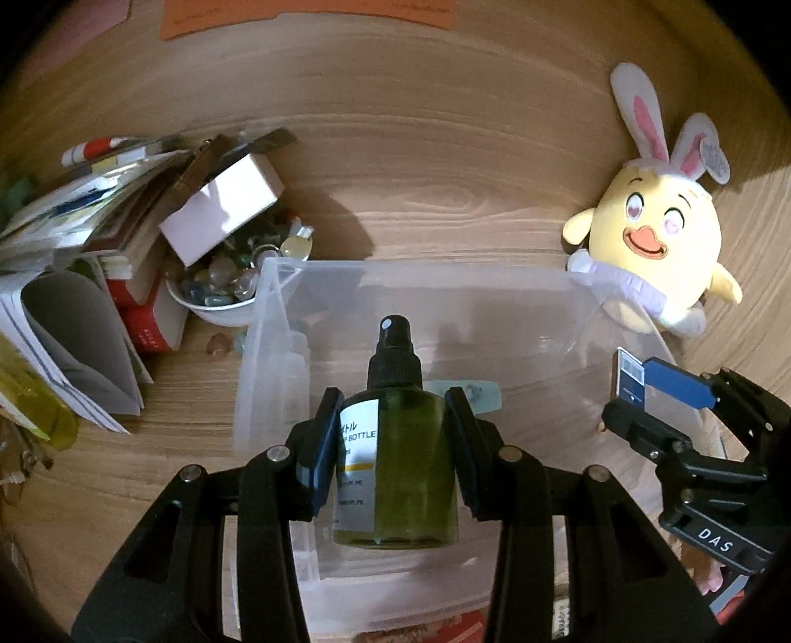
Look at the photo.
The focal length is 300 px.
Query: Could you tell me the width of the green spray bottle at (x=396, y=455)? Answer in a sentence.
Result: In reality, the green spray bottle at (x=396, y=455) is 1.3 in wide.
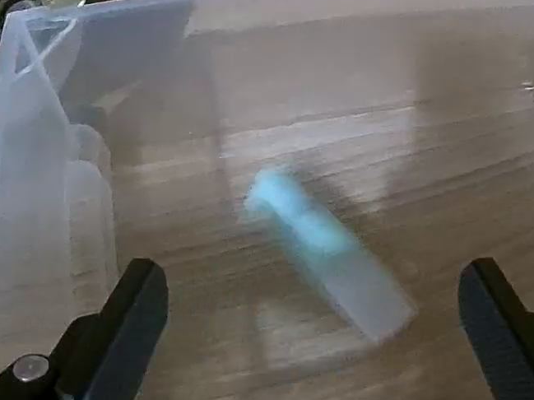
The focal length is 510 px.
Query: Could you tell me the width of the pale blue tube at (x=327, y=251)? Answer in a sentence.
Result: In reality, the pale blue tube at (x=327, y=251) is 1.0 in wide.
